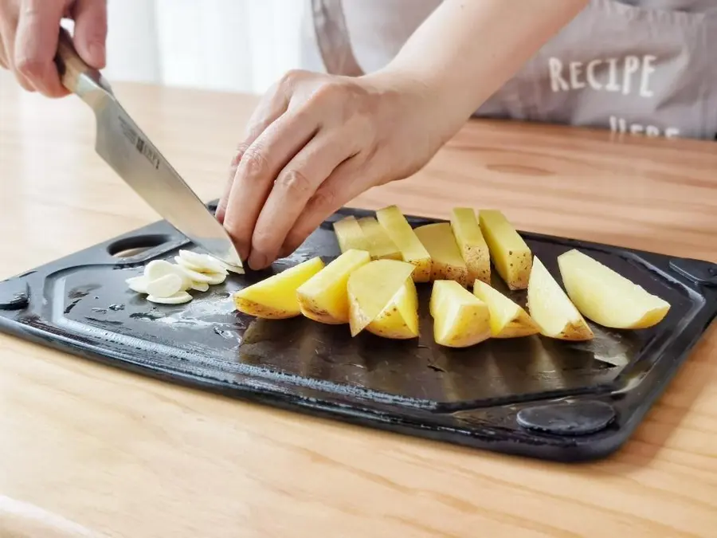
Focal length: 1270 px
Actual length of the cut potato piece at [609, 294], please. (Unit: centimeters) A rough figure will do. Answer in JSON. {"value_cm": 8}
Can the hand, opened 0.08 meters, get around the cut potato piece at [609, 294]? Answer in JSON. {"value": true}
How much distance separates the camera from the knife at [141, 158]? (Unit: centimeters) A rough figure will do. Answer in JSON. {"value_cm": 94}
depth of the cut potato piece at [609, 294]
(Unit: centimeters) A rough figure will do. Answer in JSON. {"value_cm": 83}
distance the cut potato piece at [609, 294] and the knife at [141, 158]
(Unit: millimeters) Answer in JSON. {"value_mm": 355}
